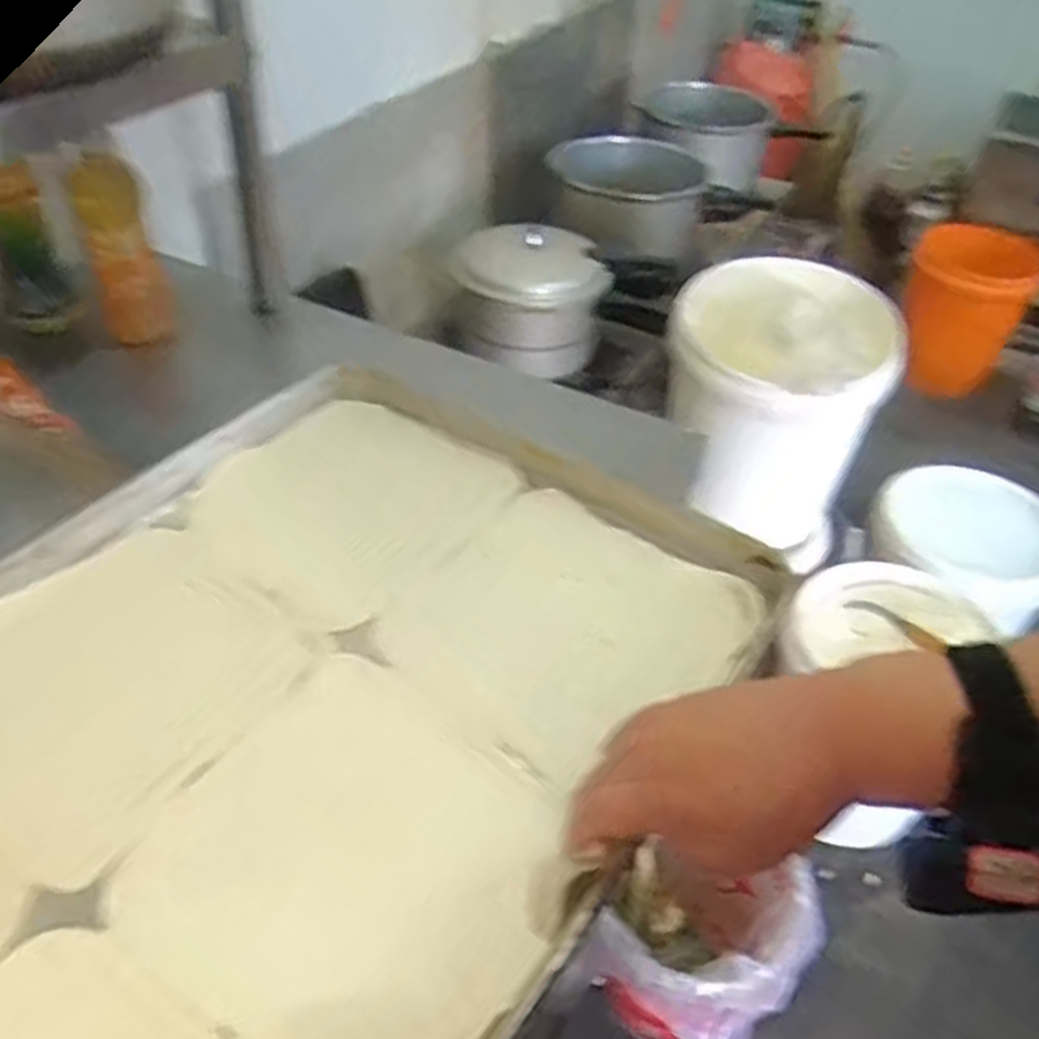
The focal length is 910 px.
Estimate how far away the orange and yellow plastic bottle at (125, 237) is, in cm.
94.9
